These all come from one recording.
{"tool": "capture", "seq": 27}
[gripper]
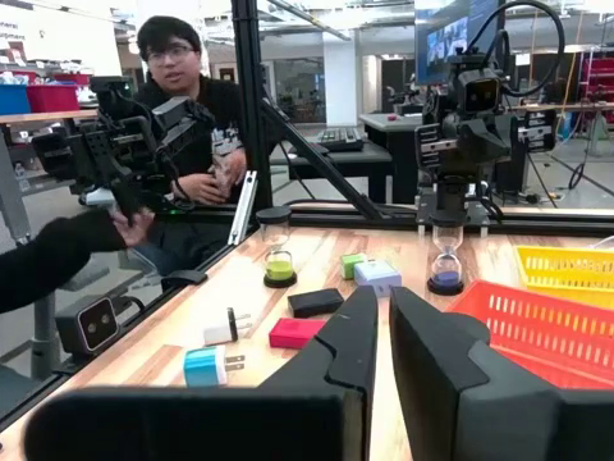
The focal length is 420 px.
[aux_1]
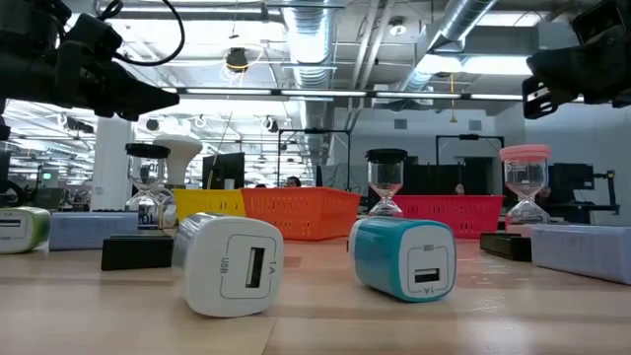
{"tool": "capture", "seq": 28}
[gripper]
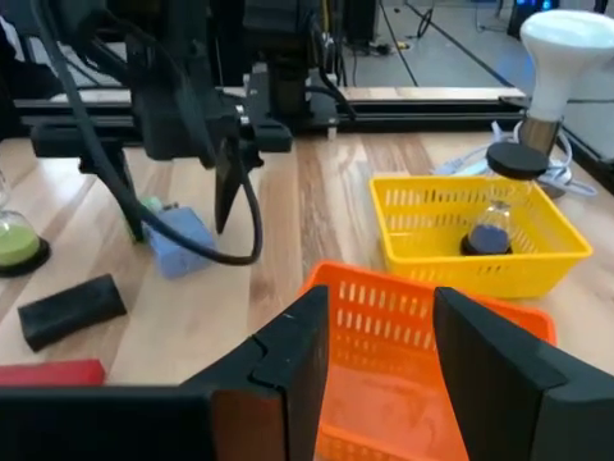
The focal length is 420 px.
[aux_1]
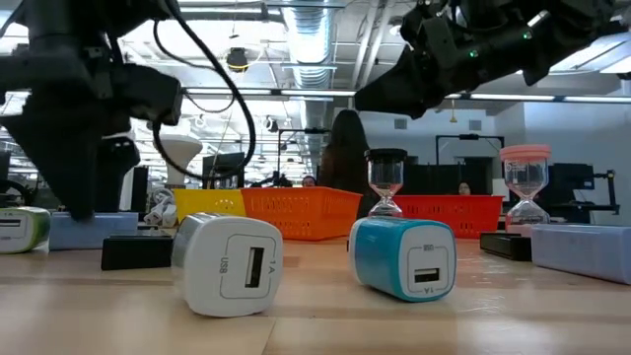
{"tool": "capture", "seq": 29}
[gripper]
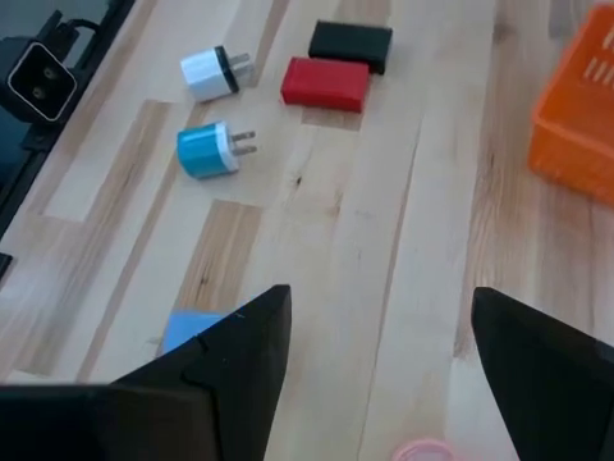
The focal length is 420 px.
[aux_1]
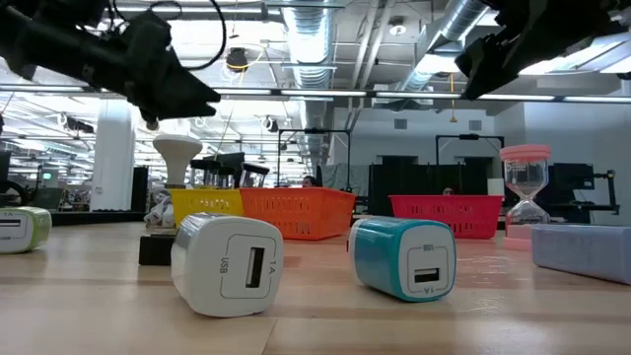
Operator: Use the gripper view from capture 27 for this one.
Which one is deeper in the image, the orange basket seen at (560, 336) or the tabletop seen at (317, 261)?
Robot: The tabletop sits farther back.
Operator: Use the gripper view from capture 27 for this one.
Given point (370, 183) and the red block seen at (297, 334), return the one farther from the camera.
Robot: Point (370, 183) is the more distant one.
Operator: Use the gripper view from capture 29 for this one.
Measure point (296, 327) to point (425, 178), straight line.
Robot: 134 millimetres or so.
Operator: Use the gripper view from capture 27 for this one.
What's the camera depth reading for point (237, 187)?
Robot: Maybe 846 millimetres.
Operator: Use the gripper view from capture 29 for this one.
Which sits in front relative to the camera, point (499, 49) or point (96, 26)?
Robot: Going with point (499, 49).
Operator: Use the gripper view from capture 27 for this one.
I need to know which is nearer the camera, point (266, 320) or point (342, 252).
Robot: Point (266, 320), by the look of it.
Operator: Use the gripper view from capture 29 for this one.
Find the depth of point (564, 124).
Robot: 286 millimetres.
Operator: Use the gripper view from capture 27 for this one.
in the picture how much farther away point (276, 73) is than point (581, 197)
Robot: Roughly 1022 millimetres farther from the camera.
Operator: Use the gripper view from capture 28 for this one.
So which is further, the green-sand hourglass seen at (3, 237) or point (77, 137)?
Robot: Looks like the green-sand hourglass seen at (3, 237).
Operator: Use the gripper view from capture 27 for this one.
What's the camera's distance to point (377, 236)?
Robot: 739 millimetres or so.
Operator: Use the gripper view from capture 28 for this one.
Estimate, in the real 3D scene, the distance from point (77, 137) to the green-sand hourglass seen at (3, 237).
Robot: Straight line: 124 millimetres.
